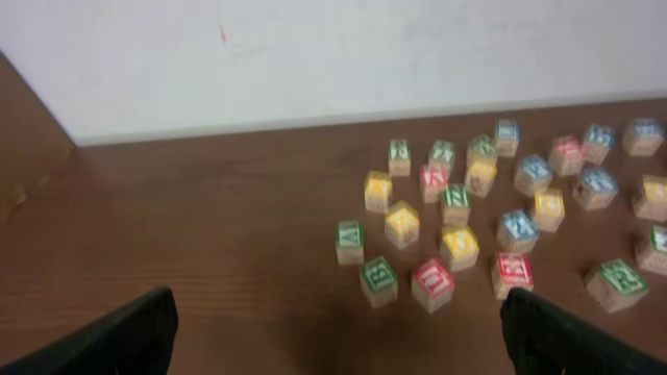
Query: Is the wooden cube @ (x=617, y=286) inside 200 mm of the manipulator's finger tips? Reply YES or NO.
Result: NO
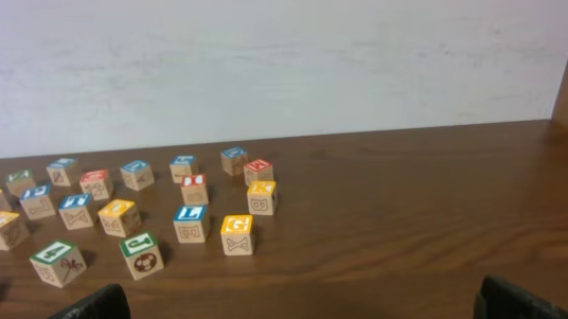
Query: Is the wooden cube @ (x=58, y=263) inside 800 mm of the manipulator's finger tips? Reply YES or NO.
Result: YES
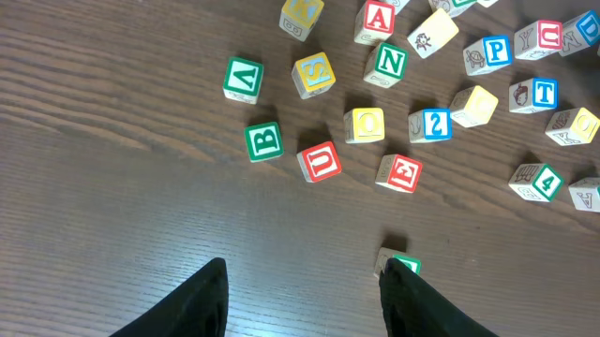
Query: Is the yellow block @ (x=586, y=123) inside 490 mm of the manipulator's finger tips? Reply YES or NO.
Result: YES
